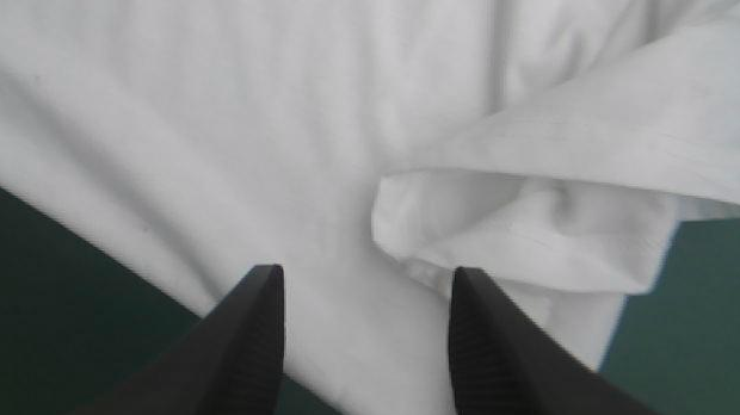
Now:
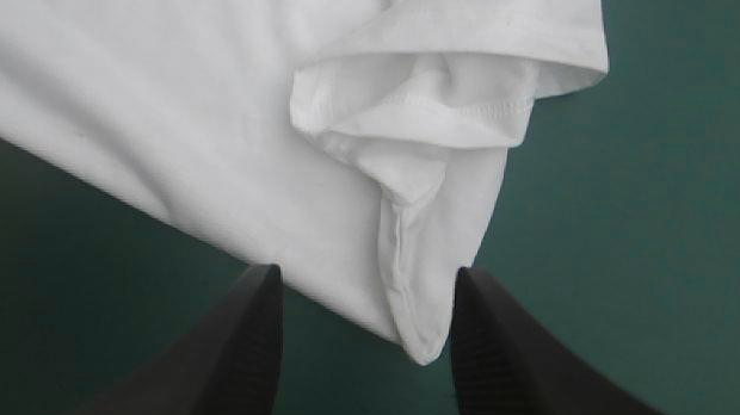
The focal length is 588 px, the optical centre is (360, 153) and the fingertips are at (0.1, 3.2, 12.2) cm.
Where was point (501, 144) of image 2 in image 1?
[623, 289]
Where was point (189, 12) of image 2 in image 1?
[268, 97]
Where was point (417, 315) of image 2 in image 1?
out of view
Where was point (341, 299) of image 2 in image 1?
out of view
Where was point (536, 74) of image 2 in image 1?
[680, 207]
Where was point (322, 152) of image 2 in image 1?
[406, 276]
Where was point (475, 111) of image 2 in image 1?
[595, 244]
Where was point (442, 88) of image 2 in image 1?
[556, 213]
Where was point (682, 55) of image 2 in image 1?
out of view
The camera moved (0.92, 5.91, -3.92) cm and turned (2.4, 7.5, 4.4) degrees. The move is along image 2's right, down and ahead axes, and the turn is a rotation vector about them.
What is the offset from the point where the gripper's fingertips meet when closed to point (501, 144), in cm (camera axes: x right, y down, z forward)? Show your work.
In image 1: (623, 289)
Lens distortion: small
Corrected for the turn = (623, 289) rotated by (-2.4, -7.5, -4.4) degrees = (547, 291)
Shift in y = 291 - 144 = 147 px
Pixels from centre = 291 - 153 = 138 px
Depth = (focal length * move down - pixels from centre * move ahead) / shift = (588 * 5.91 - 138 * (-3.92)) / 147 = (3475.08 - (-540.96)) / 147 = 4016.04 / 147 = 27.3 cm
Right of the camera = (x - centre x) * depth / focal length = (501 - 360) * 27.3 / 588 = 6.5 cm
Down from the camera = (y - centre y) * depth / focal length = (144 - 153) * 27.3 / 588 = -0.4 cm
From the fingertips = (right, down, depth) - fingertips = (6.5, -0.4, 27.3) - (0.1, 3.2, 12.2) = (6.4, -3.6, 15.1) cm
Between the fingers? no
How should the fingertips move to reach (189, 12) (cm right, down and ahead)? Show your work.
In image 1: (268, 97)
Lens distortion: small
Corrected for the turn = (268, 97) rotated by (-2.4, -7.5, -4.4) degrees = (184, 131)
Shift in y = 131 - 12 = 119 px
Pixels from centre = 131 - 153 = -22 px
Depth = (focal length * move down - pixels from centre * move ahead) / shift = (588 * 5.91 - (-22) * (-3.92)) / 119 = (3475.08 - 86.24) / 119 = 3388.84 / 119 = 28.5 cm
Right of the camera = (x - centre x) * depth / focal length = (189 - 360) * 28.5 / 588 = -8.3 cm
Down from the camera = (y - centre y) * depth / focal length = (12 - 153) * 28.5 / 588 = -6.8 cm
From the fingertips = (right, down, depth) - fingertips = (-8.3, -6.8, 28.5) - (0.1, 3.2, 12.2) = (-8.4, -10.0, 16.3) cm
Between the fingers? no
